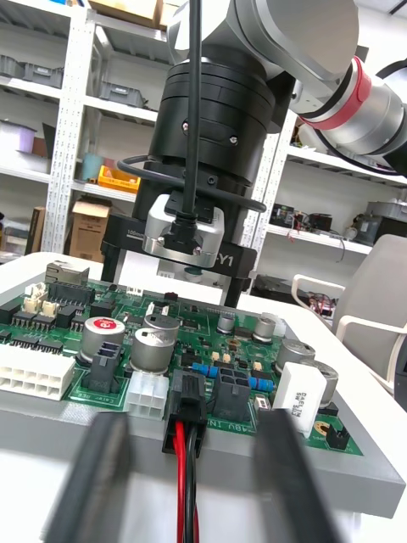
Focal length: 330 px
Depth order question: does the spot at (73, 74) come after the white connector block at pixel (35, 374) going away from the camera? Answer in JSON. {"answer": true}
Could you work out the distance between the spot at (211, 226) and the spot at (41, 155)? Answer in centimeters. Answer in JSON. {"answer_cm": 254.3}
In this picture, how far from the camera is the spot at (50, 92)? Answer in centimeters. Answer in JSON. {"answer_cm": 208.7}
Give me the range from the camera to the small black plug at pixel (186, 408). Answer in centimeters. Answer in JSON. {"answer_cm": 11.4}
